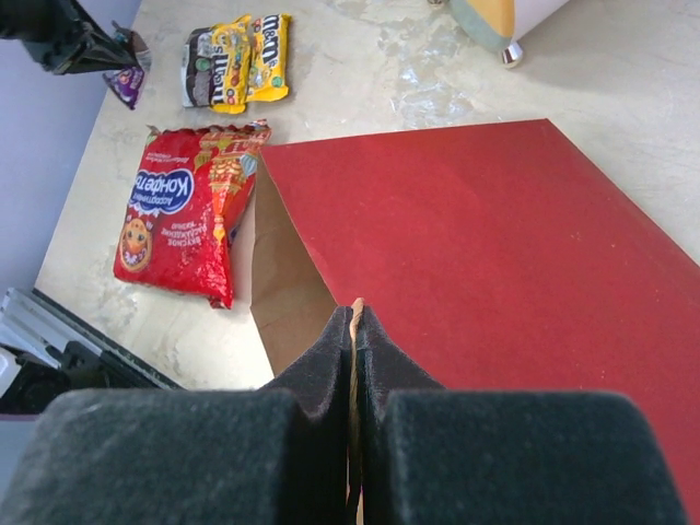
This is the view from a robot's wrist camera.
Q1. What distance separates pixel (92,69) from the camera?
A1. That's 50.0 cm.

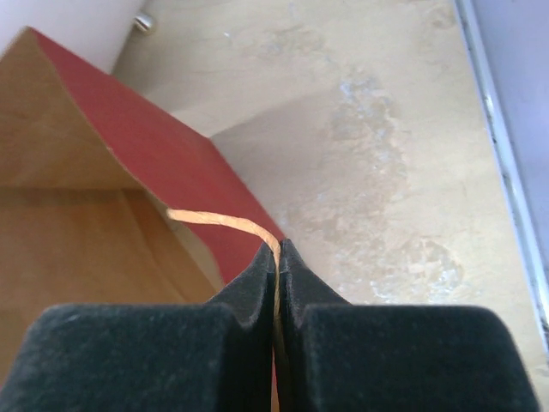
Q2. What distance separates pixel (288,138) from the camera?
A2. That's 42.8 cm.

